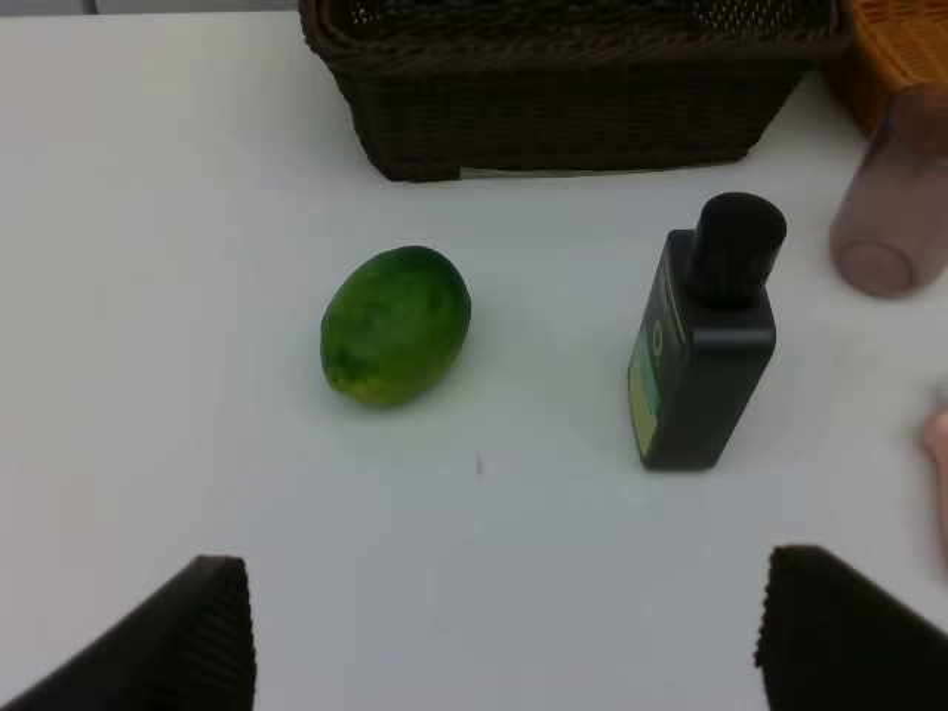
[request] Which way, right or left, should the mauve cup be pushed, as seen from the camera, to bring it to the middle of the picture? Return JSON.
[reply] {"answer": "left"}
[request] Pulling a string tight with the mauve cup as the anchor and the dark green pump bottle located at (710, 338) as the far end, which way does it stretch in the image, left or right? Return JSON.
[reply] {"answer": "left"}
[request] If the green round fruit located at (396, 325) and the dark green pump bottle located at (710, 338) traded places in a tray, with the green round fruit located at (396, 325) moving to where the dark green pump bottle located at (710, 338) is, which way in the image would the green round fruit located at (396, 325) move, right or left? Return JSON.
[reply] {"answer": "right"}
